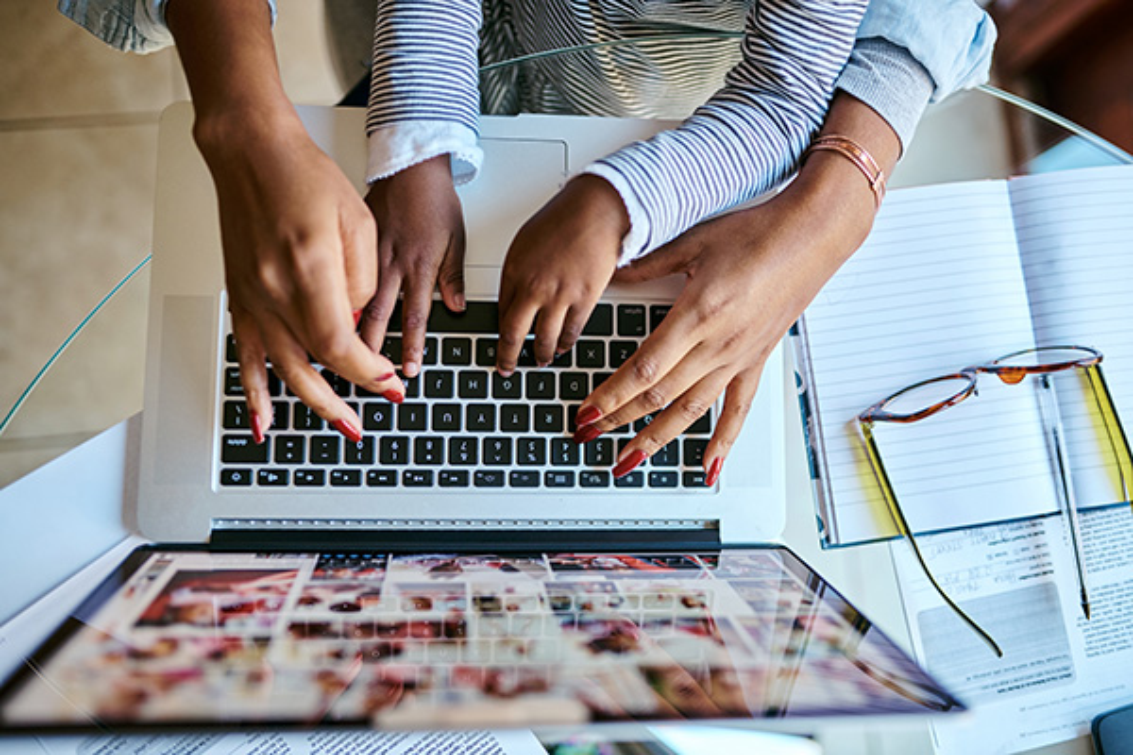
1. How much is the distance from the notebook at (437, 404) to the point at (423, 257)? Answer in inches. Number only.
3.1
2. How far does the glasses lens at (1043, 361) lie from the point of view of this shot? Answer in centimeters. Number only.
64.2
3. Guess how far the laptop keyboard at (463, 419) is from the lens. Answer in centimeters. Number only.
55.1
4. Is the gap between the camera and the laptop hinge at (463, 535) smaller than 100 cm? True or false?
True.
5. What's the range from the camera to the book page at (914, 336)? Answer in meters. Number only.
0.627
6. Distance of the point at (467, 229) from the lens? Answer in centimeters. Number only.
56.5
